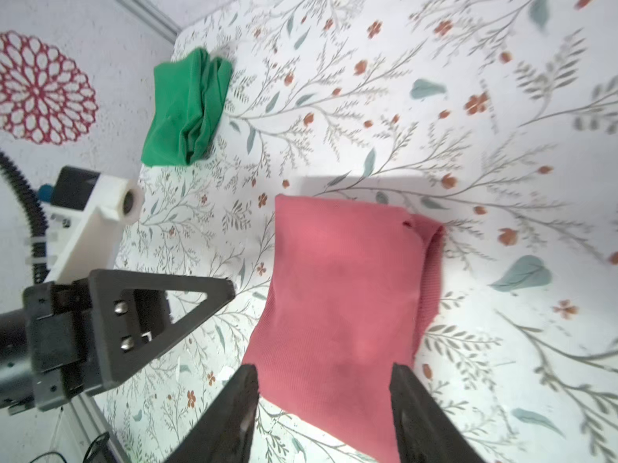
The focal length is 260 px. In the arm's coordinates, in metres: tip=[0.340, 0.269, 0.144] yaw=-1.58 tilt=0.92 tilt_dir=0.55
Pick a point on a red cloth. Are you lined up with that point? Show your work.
Red cloth: pixel (349, 313)
Spot straight below the gripper: (412, 346)
Gap right in the picture ≈ -0.039 m
Gap up in the picture ≈ 0.021 m
Picture right, in the arm's axes = (cos(yaw), sin(yaw)) = (cos(-1.58), sin(-1.58)) = (-0.009, -1.000)
Picture up, in the arm's axes = (-sin(yaw), cos(yaw)) = (1.000, -0.009)
Move = gap right · picture right + gap up · picture up = -0.039 · (-0.009, -1.000) + 0.021 · (1.000, -0.009) = (0.021, 0.039) m
Target = tip + move = (0.340, 0.269) + (0.021, 0.039) = (0.361, 0.308) m
Distance to move = √(0.021² + 0.039²) = 0.044 m
Lined up (within 0.02 m)? 0.044 ≥ 0.02, so no
